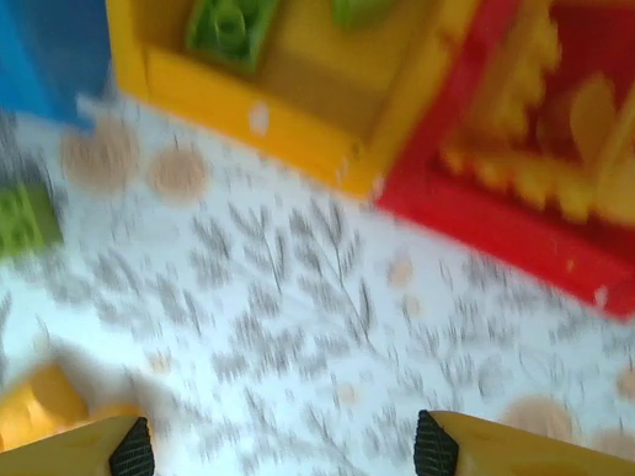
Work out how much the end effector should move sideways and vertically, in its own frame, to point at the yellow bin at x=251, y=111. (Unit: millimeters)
11 mm left / 41 mm up
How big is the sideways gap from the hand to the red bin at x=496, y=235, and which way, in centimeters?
8.6 cm right
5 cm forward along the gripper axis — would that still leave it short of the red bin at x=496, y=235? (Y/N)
Y
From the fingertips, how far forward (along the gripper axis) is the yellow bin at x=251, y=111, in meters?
about 0.131 m
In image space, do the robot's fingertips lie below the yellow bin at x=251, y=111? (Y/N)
Y
